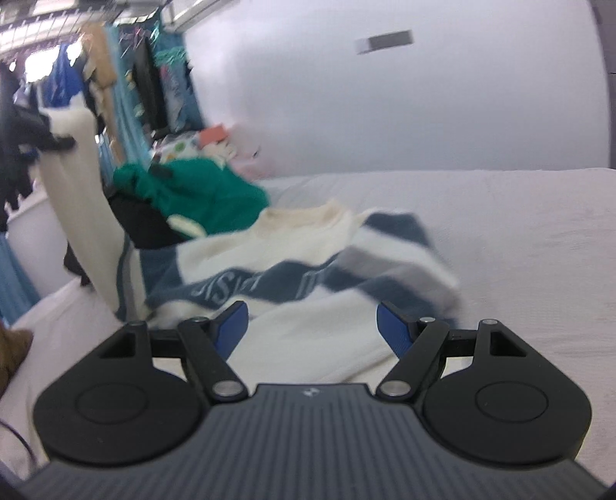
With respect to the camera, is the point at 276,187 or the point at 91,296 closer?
the point at 91,296

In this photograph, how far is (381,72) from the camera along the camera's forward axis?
136.6cm

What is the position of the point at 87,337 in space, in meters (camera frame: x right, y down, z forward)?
(-0.438, 0.191, 0.395)

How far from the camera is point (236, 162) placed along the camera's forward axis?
1.815 meters

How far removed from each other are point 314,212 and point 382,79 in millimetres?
1208

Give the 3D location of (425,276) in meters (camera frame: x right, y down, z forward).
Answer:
(0.123, 0.043, 0.300)

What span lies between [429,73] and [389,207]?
1.140 m

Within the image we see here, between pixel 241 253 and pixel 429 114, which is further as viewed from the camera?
pixel 429 114

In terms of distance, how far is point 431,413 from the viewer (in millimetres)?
47

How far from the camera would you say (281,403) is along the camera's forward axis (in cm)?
5.2

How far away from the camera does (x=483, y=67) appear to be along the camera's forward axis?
1097 mm

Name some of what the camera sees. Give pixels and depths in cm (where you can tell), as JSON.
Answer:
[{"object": "sleeve", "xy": [83, 215]}, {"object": "sweater", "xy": [293, 277], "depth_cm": 42.0}]

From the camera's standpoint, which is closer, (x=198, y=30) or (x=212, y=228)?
(x=212, y=228)

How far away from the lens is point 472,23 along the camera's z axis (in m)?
0.992

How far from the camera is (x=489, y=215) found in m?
0.466

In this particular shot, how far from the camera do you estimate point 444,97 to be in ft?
4.209

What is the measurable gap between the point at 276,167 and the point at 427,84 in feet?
3.794

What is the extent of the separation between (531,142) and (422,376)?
1.672 m
